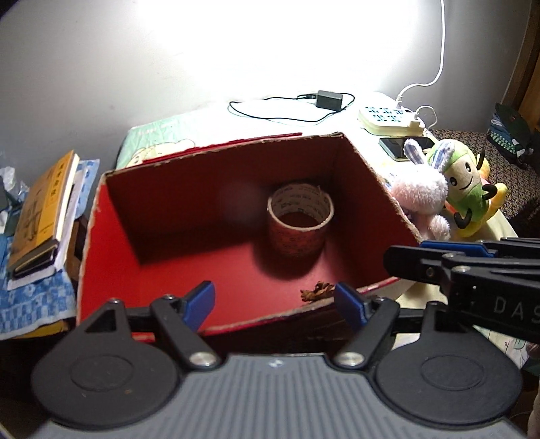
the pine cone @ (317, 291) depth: 9.9 in
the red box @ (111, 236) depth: 9.1 in
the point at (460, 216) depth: 11.2 in
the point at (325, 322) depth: 7.9 in
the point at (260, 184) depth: 12.3 in
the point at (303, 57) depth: 21.2 in
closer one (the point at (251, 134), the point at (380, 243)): The point at (380, 243)
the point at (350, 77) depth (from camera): 24.3 in
